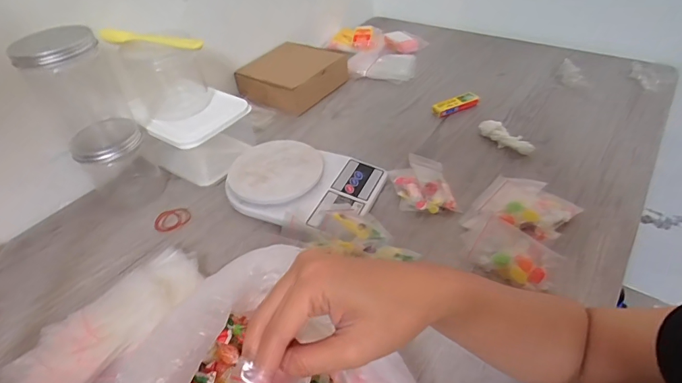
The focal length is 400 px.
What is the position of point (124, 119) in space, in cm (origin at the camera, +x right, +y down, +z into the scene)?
(-30.4, -10.1, 57.0)

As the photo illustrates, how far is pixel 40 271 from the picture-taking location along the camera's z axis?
53.4 cm

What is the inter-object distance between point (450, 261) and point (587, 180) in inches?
9.74

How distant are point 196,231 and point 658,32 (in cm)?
81.1

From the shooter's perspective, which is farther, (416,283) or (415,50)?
(415,50)

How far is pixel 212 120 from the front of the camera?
23.19 inches

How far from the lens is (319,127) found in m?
0.707

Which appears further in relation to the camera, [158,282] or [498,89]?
[498,89]

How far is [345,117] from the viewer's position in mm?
738

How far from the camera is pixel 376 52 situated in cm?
89.9

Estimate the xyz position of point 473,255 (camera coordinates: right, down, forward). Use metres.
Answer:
(0.152, 0.074, 0.461)

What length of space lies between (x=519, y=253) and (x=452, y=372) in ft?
0.488

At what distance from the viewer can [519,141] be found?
0.601 meters

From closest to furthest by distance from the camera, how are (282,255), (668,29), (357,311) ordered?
(357,311) < (282,255) < (668,29)

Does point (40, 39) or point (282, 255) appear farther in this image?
point (40, 39)

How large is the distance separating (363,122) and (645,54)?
536 mm

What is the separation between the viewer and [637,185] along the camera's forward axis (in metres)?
0.535

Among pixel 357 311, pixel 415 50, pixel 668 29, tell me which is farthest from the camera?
pixel 415 50

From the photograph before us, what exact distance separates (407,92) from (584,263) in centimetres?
44.5

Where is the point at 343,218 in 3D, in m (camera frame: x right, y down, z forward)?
(0.003, 0.033, 0.484)

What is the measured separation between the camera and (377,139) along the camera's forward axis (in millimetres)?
692

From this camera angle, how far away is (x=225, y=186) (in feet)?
1.885

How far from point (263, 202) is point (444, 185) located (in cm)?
24.1
